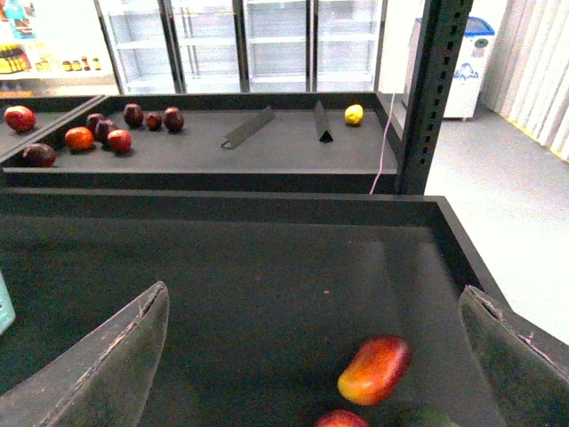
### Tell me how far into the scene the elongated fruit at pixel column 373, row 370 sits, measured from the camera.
18.0 in.

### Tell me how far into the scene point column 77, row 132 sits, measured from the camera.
46.8 in.

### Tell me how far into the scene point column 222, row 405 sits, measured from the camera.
18.7 in.

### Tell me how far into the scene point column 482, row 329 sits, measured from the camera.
3.6 in.

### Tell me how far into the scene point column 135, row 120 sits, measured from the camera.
54.0 in.

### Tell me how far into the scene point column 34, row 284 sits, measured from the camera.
26.1 in.

